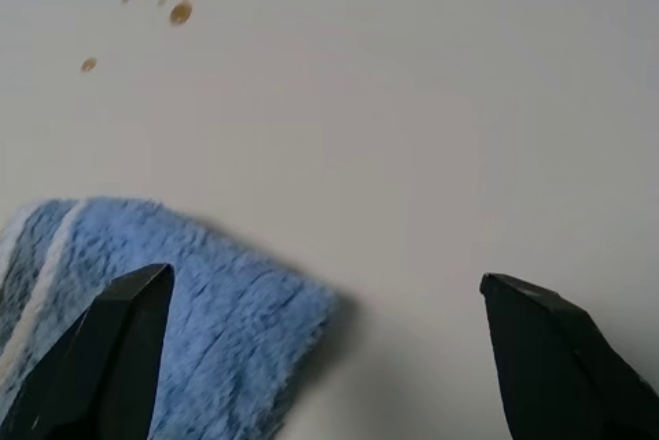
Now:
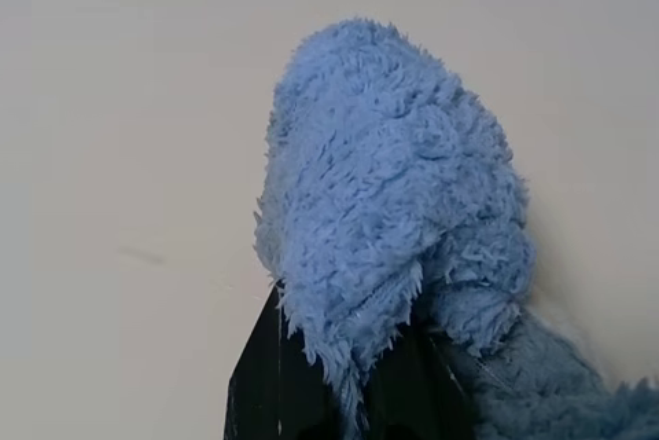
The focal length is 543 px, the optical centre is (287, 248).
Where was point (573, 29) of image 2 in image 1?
out of view
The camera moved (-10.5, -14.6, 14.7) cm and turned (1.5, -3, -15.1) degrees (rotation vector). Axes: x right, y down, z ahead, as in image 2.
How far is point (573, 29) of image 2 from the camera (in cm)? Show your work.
In image 1: out of view, so can't triangulate
Estimated depth ≈ 18.7 cm
